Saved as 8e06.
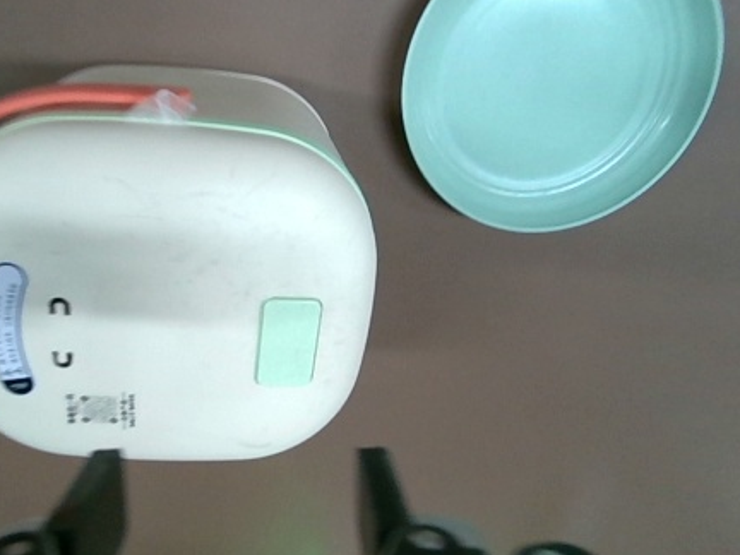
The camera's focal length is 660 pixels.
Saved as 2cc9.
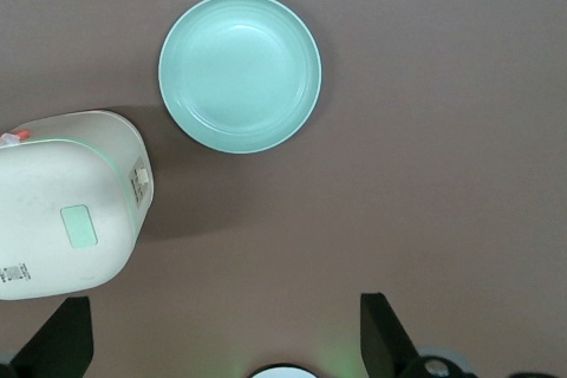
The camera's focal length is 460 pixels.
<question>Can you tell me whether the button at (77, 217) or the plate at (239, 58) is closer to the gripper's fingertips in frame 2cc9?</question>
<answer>the button</answer>
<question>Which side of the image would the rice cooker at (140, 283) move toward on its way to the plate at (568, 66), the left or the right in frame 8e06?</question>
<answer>right</answer>
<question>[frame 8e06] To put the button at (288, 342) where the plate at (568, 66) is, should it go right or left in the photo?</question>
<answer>right</answer>
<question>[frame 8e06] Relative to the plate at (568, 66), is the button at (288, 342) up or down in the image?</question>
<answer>down</answer>
